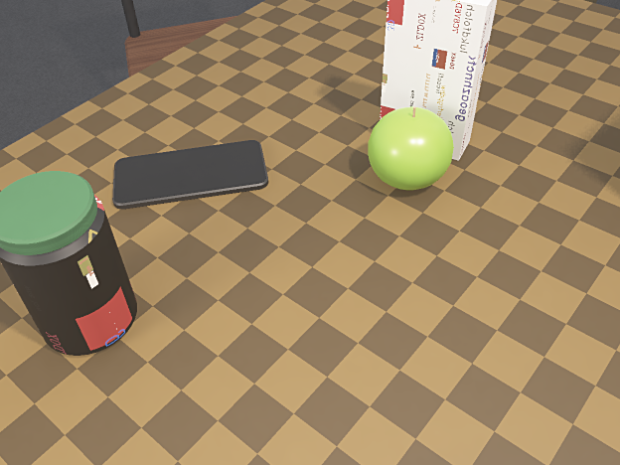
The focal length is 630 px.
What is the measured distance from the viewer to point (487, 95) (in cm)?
74.5

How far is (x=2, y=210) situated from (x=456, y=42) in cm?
40.7

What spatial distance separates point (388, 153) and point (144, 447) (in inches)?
12.93

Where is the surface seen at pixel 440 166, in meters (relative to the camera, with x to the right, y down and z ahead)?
(0.122, -0.062, 0.593)

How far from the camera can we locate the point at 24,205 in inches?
17.06

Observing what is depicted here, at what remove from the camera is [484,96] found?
74.4cm

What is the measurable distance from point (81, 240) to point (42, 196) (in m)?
0.04

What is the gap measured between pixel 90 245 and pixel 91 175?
9.84 inches

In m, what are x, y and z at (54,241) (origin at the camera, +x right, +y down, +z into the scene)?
(-0.171, 0.006, 0.416)

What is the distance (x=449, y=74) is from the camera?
601 mm

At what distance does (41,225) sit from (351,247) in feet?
0.90

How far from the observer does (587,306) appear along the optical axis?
1.738ft

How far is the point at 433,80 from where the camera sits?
614 mm

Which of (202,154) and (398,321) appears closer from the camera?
(398,321)

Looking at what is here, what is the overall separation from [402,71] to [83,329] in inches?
14.99

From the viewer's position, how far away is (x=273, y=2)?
929 mm

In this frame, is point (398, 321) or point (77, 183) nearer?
point (77, 183)

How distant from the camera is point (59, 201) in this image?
17.14 inches

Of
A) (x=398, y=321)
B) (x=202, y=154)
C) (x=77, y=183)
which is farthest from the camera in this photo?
(x=202, y=154)

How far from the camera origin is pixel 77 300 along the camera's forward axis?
17.90 inches

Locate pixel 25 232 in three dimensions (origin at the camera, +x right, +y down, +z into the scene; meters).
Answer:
(-0.190, 0.000, 0.414)

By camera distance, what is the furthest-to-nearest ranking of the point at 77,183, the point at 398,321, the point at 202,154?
the point at 202,154 → the point at 398,321 → the point at 77,183
